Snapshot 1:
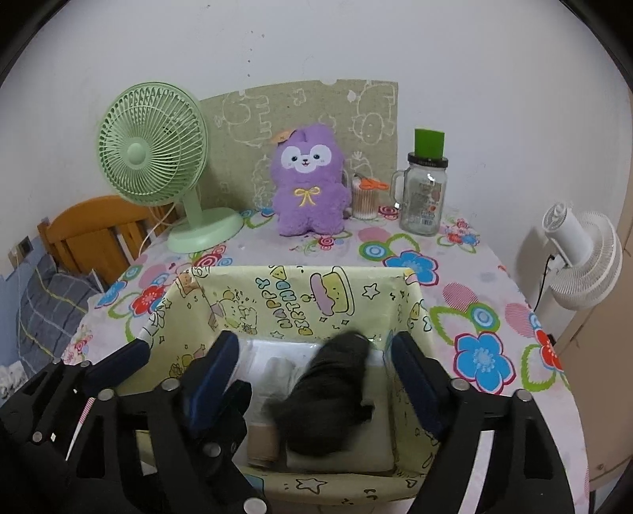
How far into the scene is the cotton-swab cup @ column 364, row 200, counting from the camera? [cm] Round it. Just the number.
44
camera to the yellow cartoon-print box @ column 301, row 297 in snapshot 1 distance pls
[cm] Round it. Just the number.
20
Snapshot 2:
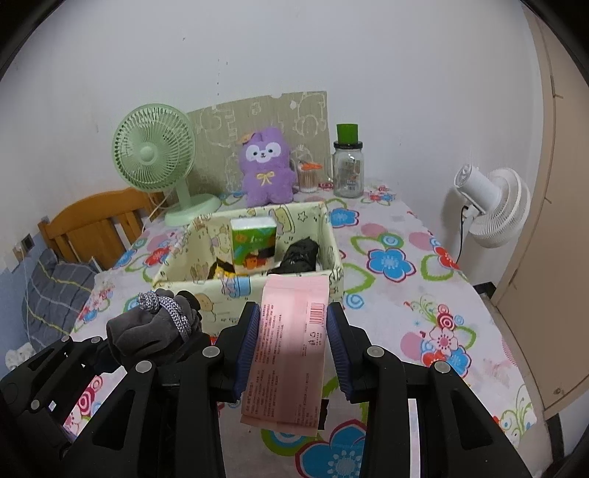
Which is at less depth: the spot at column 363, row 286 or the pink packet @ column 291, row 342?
pink packet @ column 291, row 342
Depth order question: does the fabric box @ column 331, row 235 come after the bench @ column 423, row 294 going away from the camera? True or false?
false
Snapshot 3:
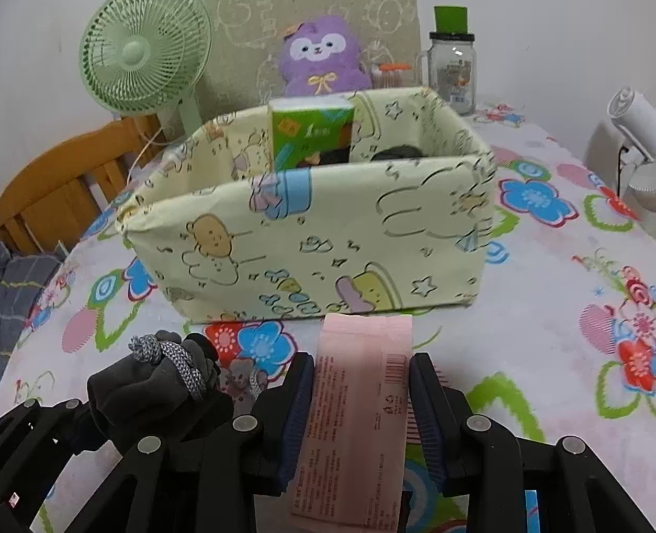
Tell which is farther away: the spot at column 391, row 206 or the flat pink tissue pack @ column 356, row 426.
spot at column 391, row 206
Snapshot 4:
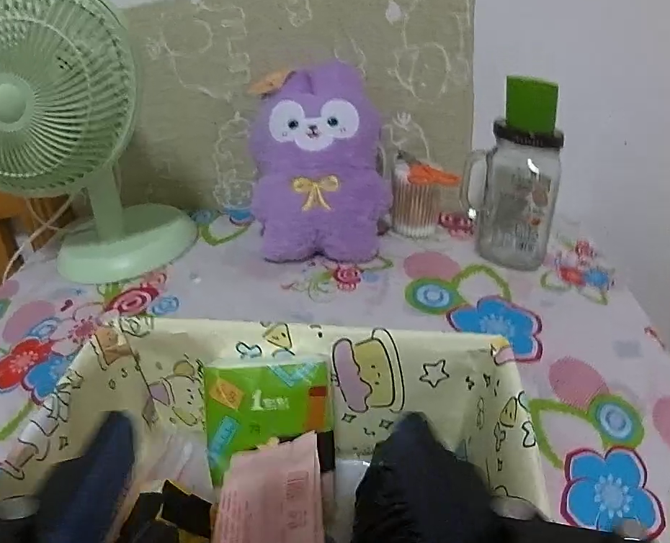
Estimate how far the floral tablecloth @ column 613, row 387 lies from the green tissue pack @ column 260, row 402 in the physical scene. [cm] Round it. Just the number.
28
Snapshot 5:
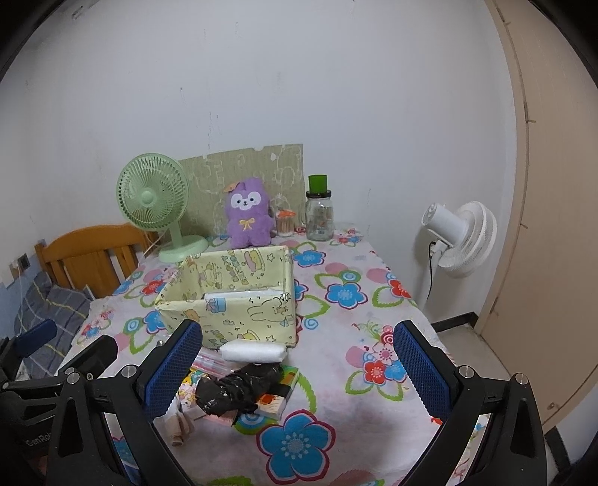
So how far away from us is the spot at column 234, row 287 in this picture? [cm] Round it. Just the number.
43
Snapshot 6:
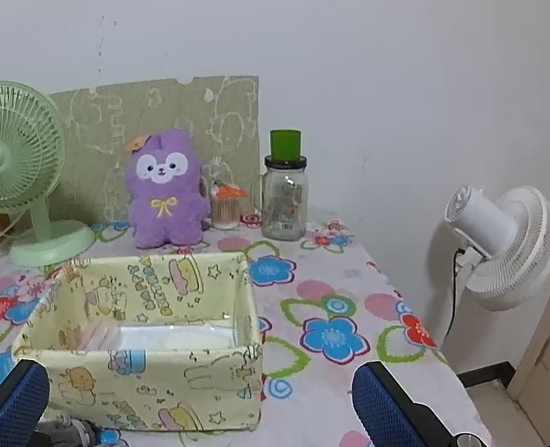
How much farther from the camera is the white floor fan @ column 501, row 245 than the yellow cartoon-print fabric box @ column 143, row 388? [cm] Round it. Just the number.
44
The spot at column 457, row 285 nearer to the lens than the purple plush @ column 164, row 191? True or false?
false
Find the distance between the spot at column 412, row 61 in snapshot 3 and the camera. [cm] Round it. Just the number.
51
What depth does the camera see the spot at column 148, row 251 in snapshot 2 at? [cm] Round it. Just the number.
46
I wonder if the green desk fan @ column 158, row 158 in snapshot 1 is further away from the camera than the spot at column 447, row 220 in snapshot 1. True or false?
false
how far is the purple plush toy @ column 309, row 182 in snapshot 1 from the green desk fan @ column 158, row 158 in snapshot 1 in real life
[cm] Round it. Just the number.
25
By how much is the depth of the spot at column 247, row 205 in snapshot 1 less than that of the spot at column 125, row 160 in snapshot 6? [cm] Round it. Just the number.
12
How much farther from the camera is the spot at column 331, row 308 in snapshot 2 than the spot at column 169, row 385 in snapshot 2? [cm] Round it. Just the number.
5
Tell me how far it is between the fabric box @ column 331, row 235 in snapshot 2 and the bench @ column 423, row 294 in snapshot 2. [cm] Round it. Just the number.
17
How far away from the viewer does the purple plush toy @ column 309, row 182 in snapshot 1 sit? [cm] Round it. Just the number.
39
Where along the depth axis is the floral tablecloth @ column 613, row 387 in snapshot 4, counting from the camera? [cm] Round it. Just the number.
29
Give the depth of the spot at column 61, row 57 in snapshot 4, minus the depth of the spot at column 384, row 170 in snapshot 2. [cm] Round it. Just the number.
-37
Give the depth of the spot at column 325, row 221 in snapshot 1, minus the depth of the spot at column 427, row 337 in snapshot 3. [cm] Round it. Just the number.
23
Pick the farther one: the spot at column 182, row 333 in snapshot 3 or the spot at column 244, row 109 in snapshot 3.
spot at column 244, row 109 in snapshot 3
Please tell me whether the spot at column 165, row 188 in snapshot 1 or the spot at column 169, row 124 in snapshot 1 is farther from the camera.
spot at column 165, row 188 in snapshot 1
